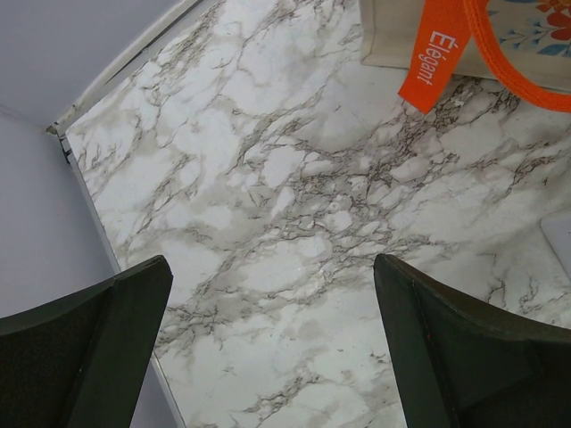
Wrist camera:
* **the orange handle L/R of the jaws:** right
* **the bag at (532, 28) approach depth from the gripper tips:** 24.9 centimeters
* **estimated depth of the orange handle:** 24.7 centimeters
* **L/R of the bag w.r.t. gripper:** right
